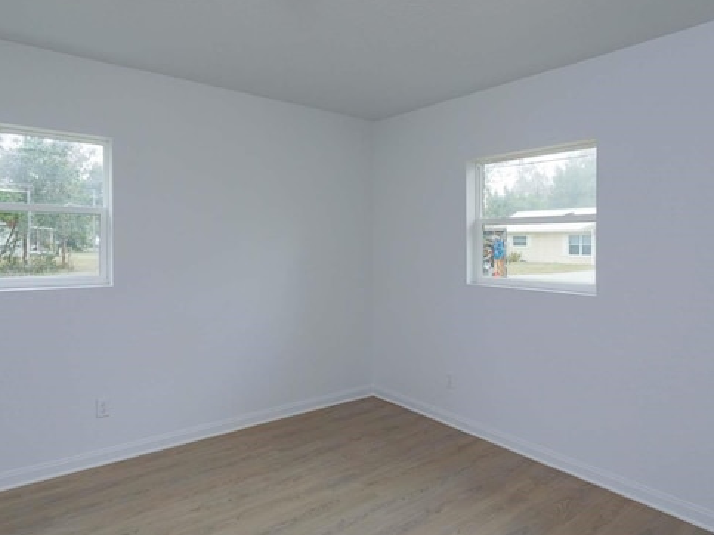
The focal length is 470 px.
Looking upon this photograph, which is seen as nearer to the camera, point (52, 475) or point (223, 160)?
point (52, 475)

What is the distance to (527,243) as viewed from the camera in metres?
3.48

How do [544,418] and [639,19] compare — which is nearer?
[639,19]

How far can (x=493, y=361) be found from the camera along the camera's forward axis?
3.54m

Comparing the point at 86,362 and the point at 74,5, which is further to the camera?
the point at 86,362

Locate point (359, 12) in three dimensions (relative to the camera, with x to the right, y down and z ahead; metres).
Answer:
(0.01, -1.26, 2.33)

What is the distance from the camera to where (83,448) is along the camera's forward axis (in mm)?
2850

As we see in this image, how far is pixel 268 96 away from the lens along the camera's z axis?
3.65 meters

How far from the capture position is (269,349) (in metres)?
3.80

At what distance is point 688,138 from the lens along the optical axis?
8.61 ft

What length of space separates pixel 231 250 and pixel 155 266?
60 centimetres

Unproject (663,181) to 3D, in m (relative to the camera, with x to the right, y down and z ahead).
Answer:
(1.65, -0.47, 2.71)

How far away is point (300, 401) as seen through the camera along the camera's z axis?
4.01 m

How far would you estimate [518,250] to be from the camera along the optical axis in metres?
3.55

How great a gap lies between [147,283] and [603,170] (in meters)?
2.99

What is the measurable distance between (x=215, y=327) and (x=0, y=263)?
143 cm

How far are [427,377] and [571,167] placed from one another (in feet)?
6.42

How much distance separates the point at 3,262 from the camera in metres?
2.63

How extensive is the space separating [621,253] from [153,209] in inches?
117

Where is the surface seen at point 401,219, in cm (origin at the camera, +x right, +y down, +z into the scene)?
(38, -43, 422)

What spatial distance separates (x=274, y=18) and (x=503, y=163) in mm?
2028

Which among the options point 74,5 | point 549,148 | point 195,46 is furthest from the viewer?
point 549,148

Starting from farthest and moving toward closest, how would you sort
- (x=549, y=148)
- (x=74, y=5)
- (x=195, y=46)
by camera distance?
(x=549, y=148)
(x=195, y=46)
(x=74, y=5)
